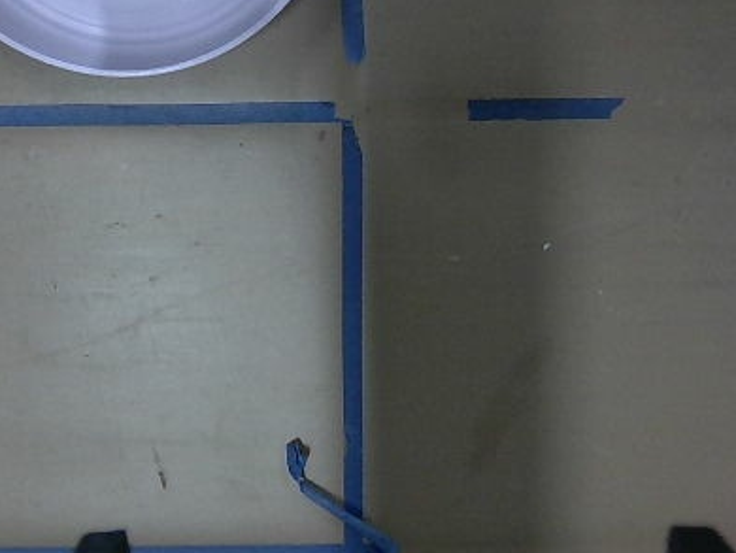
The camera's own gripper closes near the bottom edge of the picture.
finger alignment to the plate at (168, 4) = 8.9 cm to the left, 13.2 cm up
tool tip to the plate at (168, 4) along axis = 25.8 cm
